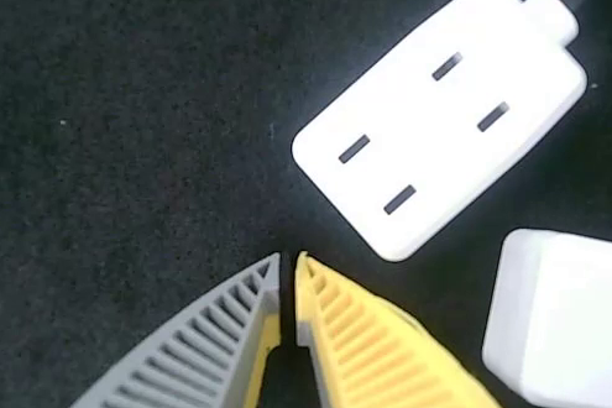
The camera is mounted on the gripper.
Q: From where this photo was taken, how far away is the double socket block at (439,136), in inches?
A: About 3.8 in from the camera.
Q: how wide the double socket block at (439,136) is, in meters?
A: My estimate is 0.029 m.
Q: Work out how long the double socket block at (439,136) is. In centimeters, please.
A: Roughly 5.5 cm at its longest.
